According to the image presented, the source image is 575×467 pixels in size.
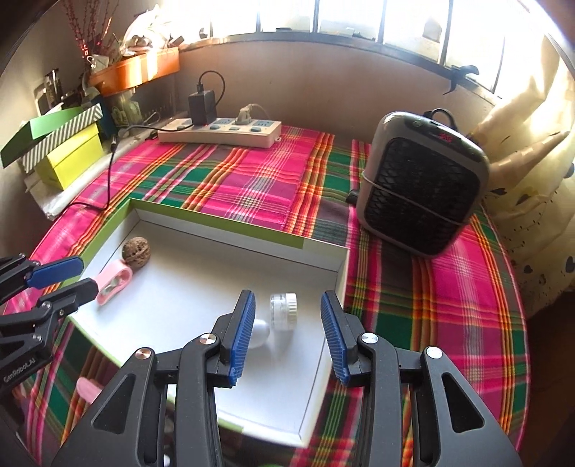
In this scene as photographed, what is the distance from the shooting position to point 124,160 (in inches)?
13.42

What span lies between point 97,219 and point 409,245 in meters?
0.396

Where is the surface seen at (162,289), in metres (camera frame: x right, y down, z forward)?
(-0.111, 0.043, 0.174)

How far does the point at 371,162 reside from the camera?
0.183 meters

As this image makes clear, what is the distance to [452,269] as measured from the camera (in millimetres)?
203

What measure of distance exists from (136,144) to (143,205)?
32.5 cm

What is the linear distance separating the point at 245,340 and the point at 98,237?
19.8 cm

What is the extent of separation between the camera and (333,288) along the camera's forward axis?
0.602 ft

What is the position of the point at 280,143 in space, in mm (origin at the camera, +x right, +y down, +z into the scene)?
(-10, -173, 364)

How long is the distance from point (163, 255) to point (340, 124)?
0.438 meters

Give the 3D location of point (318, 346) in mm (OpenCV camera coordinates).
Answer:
(24, 79, 151)

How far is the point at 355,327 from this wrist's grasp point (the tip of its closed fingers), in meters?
0.052

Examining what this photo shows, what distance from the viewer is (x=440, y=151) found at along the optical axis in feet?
0.438

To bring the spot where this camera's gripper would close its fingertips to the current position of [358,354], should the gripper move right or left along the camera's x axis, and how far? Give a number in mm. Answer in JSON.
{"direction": "right", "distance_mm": 27}

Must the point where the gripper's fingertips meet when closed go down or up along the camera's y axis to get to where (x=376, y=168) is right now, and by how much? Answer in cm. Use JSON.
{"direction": "up", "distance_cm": 10.1}

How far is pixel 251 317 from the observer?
0.106 metres

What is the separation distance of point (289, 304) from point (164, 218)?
16.2 centimetres

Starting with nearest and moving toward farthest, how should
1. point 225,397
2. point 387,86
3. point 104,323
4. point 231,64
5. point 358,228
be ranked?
point 225,397 < point 104,323 < point 358,228 < point 387,86 < point 231,64

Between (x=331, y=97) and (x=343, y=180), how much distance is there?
0.250 m

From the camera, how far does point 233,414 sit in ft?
0.377

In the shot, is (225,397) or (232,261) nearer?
(225,397)

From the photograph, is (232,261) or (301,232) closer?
(232,261)

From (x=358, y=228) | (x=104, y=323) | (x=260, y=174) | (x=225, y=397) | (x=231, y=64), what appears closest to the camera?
(x=225, y=397)

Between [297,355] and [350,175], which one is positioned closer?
[297,355]

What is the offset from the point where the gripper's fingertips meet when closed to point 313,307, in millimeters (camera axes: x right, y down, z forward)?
(21, 17, 44)

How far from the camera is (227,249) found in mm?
205

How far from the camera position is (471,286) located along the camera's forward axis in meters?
0.188
